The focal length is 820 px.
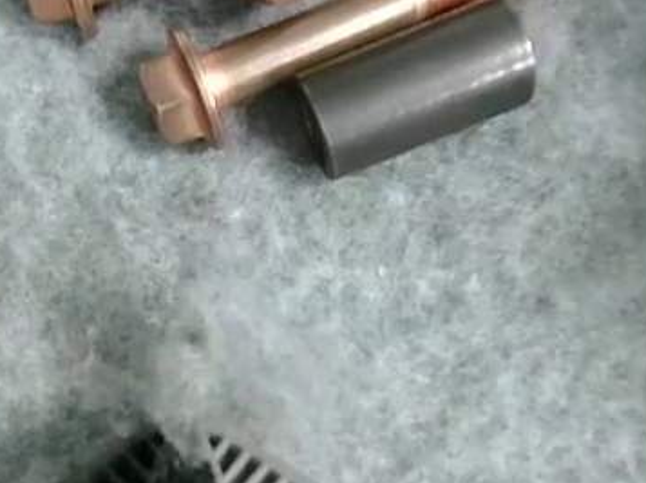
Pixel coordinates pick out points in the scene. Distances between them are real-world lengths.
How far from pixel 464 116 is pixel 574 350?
0.041 meters

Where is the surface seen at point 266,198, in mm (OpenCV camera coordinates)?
(-9, -7, 136)

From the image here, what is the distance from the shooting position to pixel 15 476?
4.79 inches

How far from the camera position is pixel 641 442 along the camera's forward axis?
0.133 m

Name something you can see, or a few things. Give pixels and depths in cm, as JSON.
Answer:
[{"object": "dark grey cylindrical sleeve", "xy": [418, 85], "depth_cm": 13.2}]

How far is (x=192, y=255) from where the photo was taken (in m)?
0.133

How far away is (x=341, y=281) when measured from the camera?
0.443ft

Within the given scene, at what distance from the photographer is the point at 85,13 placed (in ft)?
0.435

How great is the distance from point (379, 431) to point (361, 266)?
2.7 cm

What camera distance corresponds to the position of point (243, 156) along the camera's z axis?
0.137m

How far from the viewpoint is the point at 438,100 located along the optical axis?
13.2cm

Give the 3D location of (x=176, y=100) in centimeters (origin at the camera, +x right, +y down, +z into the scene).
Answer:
(-2.3, -2.2, 12.7)

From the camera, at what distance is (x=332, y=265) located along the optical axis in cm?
13.5

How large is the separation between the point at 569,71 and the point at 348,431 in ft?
0.226

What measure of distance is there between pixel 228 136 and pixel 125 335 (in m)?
0.037
